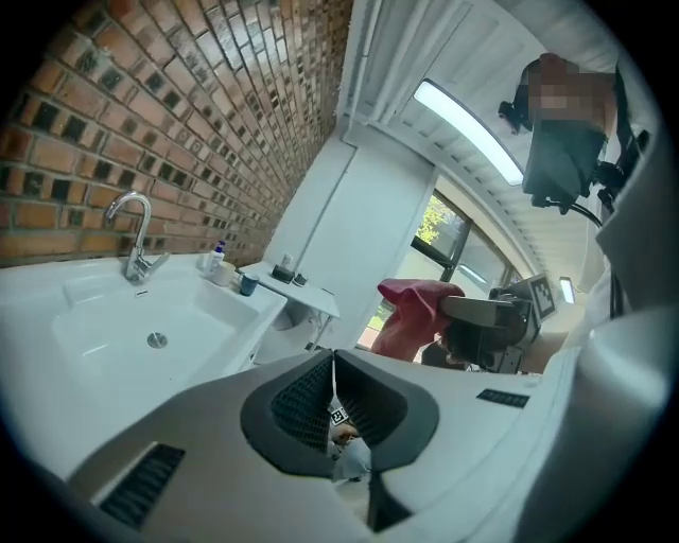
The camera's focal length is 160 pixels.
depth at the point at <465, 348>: 0.17 m
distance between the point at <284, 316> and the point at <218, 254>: 0.84 m
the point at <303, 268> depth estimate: 1.64 m
